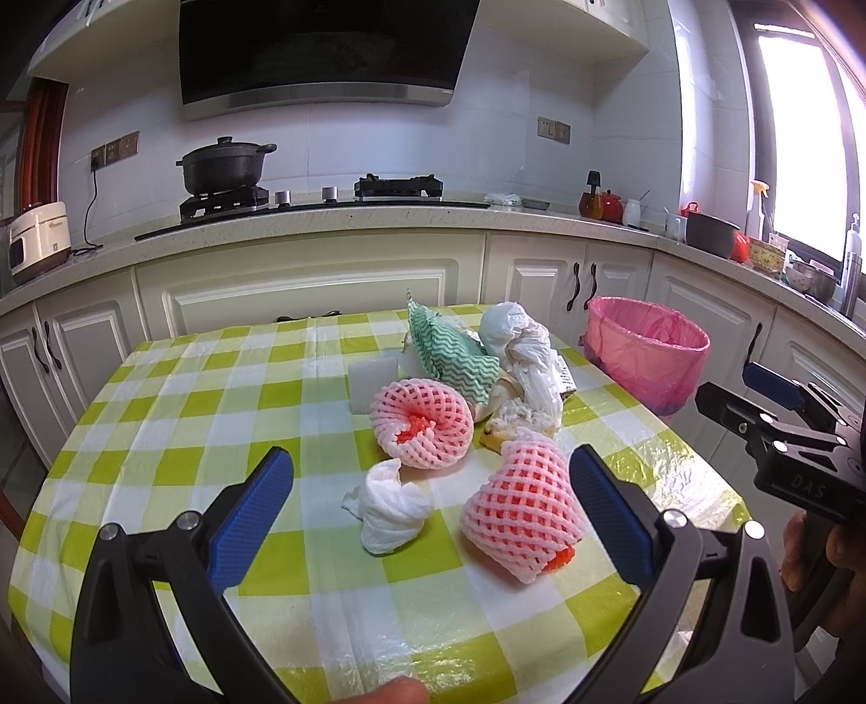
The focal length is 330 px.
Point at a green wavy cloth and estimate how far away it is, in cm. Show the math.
Pixel: (448, 352)
Edge pixels: (408, 324), (493, 387)
Size in the image = √((493 − 408)² + (387 − 324)²) = 106 px
Real size ≈ 11.0 cm
Distance from the camera = focal length × real size ÷ size in the image = 330 × 11.0 ÷ 106 = 34.2 cm
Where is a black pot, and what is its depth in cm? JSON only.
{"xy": [224, 168], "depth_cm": 58.9}
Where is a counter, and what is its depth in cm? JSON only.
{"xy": [325, 216], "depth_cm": 52.7}
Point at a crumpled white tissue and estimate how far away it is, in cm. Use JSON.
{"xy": [390, 506], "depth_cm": 20.8}
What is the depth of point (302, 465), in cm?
29.0
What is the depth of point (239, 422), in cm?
33.5
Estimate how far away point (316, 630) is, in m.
0.156
